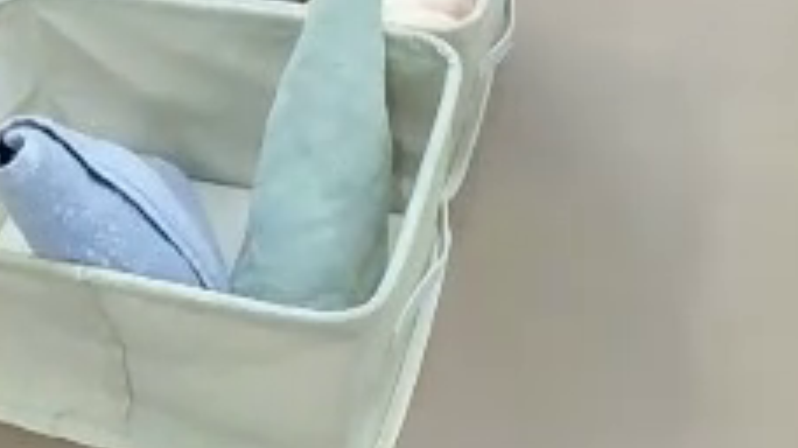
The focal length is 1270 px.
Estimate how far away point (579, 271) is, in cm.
74.6
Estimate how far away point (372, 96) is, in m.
0.643
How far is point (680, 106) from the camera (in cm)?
84.8
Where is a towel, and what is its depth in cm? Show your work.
Position in the image: (316, 243)
Edges: (270, 110), (390, 137)
Apparent size = sqrt((390 - 270)^2 + (137 - 110)^2) = 123 px
True size: about 6.4 cm
Distance = focal length * true size / apparent size = 1270 * 6.4 / 123 = 66.1 cm
